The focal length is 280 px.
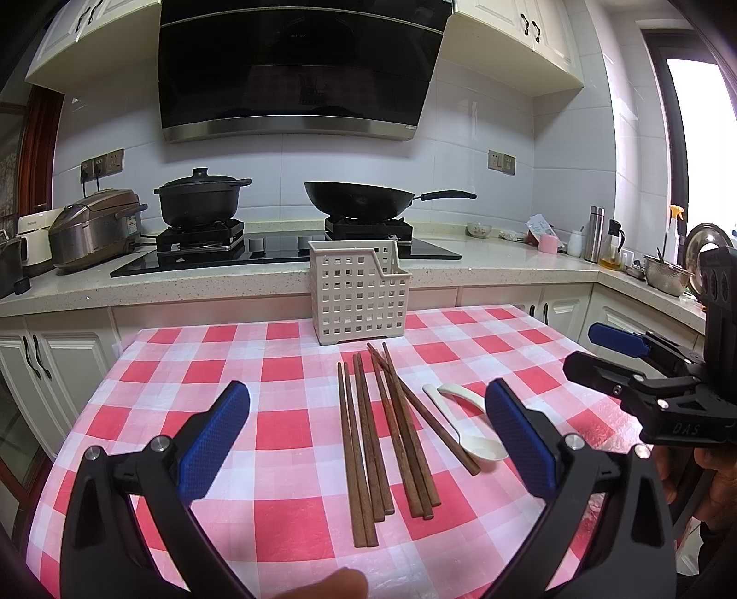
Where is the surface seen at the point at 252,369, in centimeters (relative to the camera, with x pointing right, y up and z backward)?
(-15.6, -8.9, -35.7)

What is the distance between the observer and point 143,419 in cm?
22.8

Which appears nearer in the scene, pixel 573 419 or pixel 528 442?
pixel 528 442

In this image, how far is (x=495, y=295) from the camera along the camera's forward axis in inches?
24.70

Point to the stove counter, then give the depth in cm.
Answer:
[484,272], 56.5 cm

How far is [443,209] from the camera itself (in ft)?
3.74

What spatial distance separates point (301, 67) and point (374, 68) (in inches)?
9.17

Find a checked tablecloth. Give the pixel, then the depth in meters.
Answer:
(184, 368), 0.336 meters

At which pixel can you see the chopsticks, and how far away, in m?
(397, 443), 0.244 m

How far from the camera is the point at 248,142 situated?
84.1cm

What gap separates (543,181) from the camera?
113.2 centimetres

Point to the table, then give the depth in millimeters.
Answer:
(295, 428), 263 millimeters

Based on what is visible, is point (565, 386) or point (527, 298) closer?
point (565, 386)

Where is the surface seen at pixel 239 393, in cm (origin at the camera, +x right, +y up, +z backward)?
(-5.1, -3.6, -10.2)

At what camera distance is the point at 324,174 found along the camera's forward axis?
3.165 ft

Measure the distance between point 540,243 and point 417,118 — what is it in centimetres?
66.8

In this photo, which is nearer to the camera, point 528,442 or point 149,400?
point 528,442

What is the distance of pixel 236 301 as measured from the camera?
1.531 feet

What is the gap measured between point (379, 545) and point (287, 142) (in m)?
1.09

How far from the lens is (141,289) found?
15.23 inches

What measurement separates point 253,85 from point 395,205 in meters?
0.61

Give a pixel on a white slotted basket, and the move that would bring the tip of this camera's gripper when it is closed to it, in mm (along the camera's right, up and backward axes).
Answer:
(357, 295), offset (-15, 47, -288)
